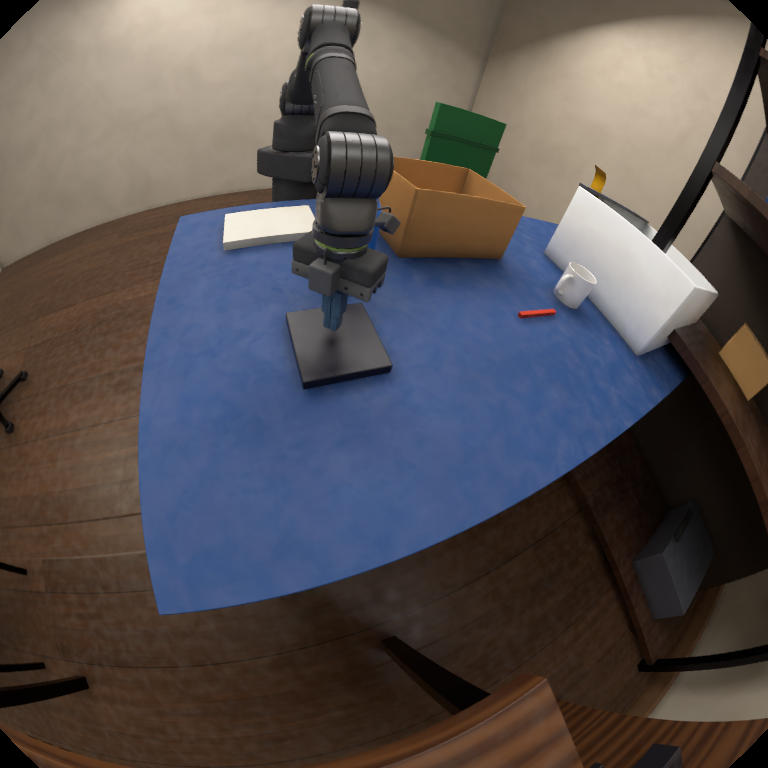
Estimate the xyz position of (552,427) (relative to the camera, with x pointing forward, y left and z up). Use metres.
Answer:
(0.455, -0.276, -0.071)

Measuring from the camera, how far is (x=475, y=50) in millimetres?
1679

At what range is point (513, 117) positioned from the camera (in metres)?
1.899

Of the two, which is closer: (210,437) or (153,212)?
(210,437)

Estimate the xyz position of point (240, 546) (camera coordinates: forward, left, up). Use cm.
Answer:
(27.9, 15.4, -17.5)

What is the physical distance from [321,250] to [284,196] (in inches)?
28.38

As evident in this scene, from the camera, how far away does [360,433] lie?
0.389 meters

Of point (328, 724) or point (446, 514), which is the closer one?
point (446, 514)

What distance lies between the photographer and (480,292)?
635mm

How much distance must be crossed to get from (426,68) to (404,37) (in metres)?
0.401

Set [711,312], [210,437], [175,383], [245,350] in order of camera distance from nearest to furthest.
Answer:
[210,437]
[175,383]
[245,350]
[711,312]

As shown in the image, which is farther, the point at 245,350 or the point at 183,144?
the point at 183,144

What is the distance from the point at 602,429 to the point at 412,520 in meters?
0.406

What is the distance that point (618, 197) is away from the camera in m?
1.418

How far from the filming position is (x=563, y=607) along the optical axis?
868 millimetres

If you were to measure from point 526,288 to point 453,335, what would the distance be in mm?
327

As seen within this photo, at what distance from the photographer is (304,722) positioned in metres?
0.526

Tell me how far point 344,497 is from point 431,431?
0.481ft

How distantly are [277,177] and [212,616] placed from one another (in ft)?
4.537

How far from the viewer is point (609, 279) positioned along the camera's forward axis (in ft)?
2.241

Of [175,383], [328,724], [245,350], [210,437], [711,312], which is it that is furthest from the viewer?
[711,312]

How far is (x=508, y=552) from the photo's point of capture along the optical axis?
39.16 inches

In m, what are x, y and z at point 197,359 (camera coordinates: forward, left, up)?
(0.403, 0.276, 0.036)
